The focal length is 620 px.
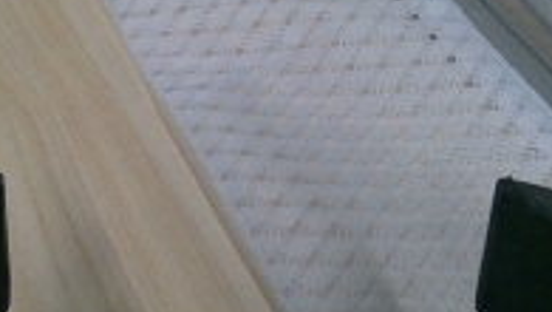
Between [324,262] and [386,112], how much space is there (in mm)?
40

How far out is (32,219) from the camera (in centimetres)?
12.3

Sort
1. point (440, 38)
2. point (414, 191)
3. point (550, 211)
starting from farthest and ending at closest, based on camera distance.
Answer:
point (440, 38) → point (414, 191) → point (550, 211)

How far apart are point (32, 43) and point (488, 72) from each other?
0.11m

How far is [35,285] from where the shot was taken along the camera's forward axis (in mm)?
116

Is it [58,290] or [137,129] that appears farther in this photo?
[137,129]

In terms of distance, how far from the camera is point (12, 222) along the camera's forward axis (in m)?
0.12

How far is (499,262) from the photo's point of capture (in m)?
0.09

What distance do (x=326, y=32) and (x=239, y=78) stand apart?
2.6 centimetres

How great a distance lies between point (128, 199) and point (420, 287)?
0.06 meters

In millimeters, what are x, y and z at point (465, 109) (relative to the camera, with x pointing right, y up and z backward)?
(42, 11, -148)

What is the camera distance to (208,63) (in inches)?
5.87

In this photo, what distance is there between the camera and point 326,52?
15.4 cm

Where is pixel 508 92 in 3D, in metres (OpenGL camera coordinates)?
(0.053, 0.015, -0.151)

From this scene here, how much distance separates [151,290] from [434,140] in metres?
0.07

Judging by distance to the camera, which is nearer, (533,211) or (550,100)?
(533,211)

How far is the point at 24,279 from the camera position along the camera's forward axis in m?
0.12

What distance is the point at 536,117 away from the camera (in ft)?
0.49

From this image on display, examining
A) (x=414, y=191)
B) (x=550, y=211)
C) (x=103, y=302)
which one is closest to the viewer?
(x=550, y=211)

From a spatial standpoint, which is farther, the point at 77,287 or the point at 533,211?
the point at 77,287

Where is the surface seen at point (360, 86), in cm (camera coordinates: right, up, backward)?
(1.9, 1.6, -14.9)

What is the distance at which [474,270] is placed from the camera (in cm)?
12.8

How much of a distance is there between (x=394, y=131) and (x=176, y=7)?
0.207 ft
